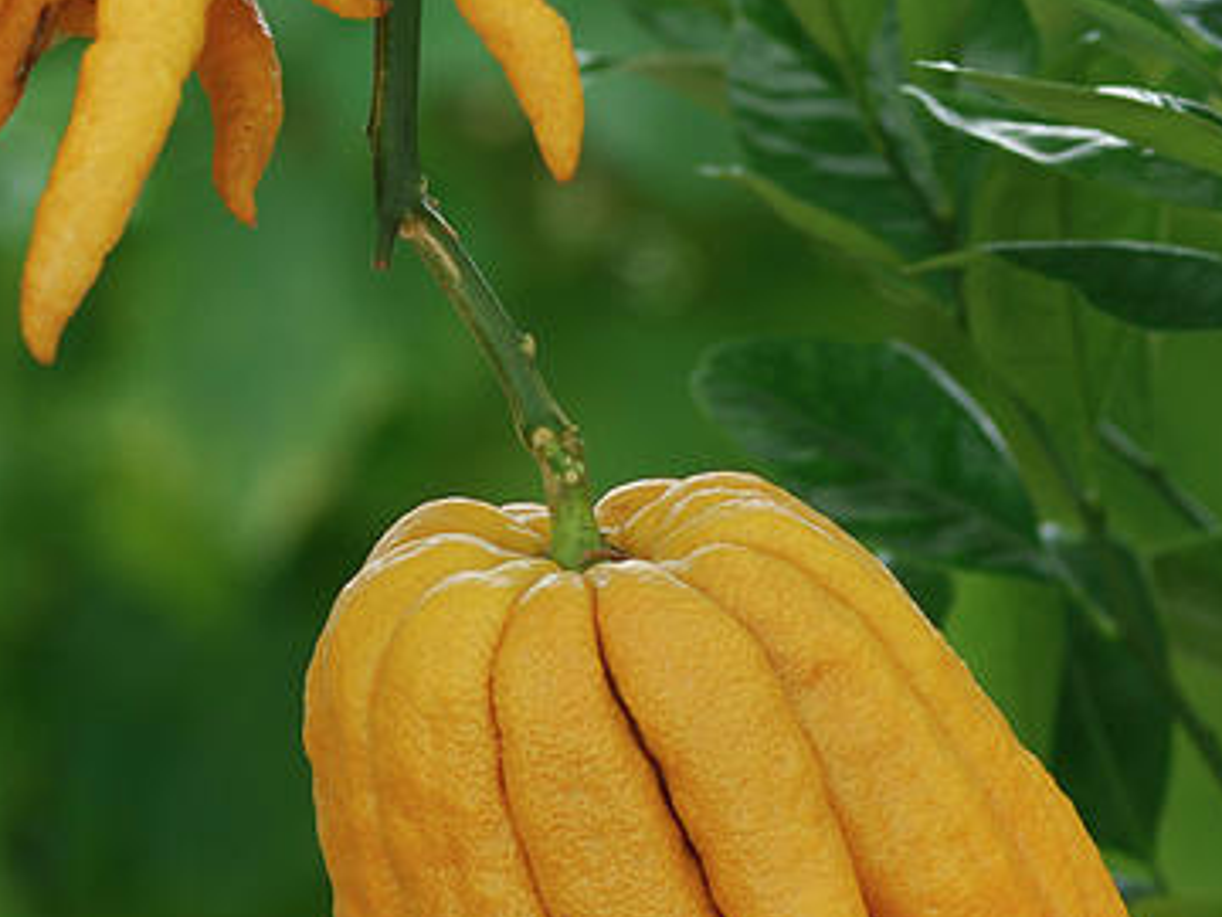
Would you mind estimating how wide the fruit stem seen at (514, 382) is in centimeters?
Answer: 0.5
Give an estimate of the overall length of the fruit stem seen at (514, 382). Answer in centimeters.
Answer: 5.1
